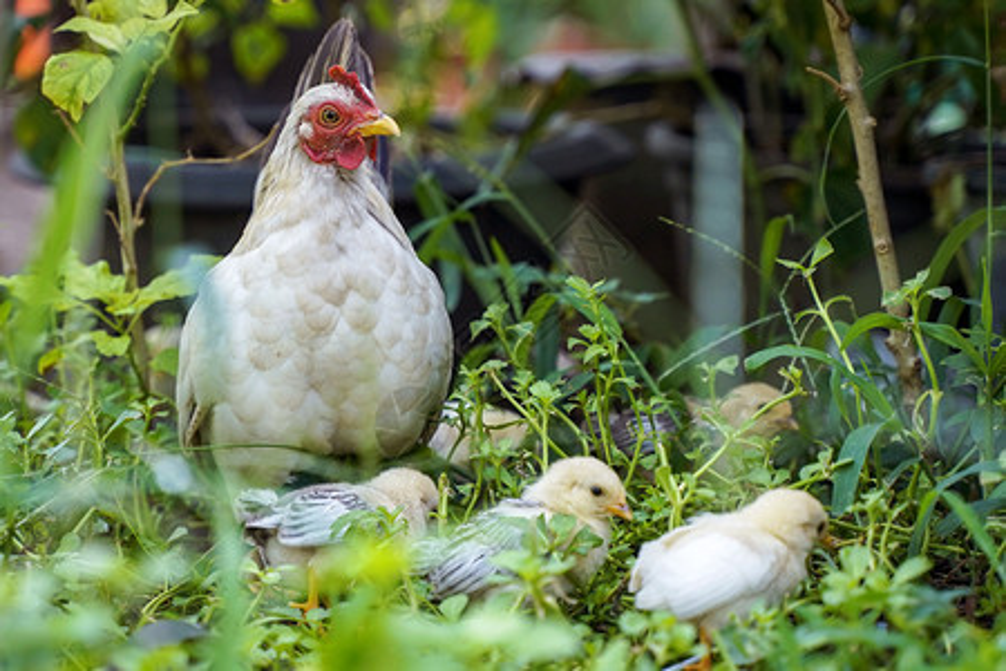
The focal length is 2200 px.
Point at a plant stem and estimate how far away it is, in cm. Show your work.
Position in the image: (128, 253)
Endpoints: (115, 135), (144, 390)
Apparent span = sqrt((144 - 115)^2 + (390 - 135)^2) = 257 px
True span ≈ 15.5 cm
Depth = focal length * true span / apparent span = 2200 * 15.5 / 257 = 132.7 cm
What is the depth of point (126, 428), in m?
1.261
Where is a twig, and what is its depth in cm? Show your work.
Position in the image: (191, 162)
Endpoints: (137, 197), (276, 130)
Apparent span = sqrt((276 - 137)^2 + (197 - 130)^2) = 154 px
True span ≈ 9.2 cm
Depth = focal length * true span / apparent span = 2200 * 9.2 / 154 = 131.4 cm
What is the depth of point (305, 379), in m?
1.181
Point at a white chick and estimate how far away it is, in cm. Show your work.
Position in the image: (510, 526)
Endpoints: (423, 573), (620, 484)
Apparent span = sqrt((620 - 423)^2 + (573 - 484)^2) = 216 px
True span ≈ 10.7 cm
Depth = focal length * true span / apparent span = 2200 * 10.7 / 216 = 109.0 cm
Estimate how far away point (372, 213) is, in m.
1.223
